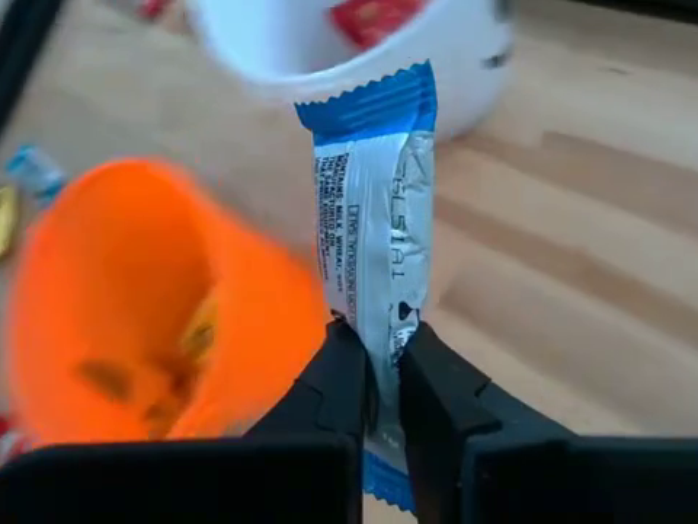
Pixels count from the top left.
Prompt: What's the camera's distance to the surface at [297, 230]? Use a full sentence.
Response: The surface at [297, 230] appears at a camera distance of 12.2 inches.

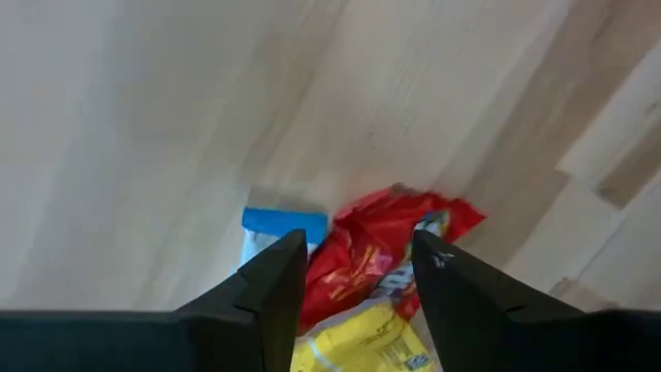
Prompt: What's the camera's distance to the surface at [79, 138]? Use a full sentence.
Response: The surface at [79, 138] appears at a camera distance of 4.9 inches.

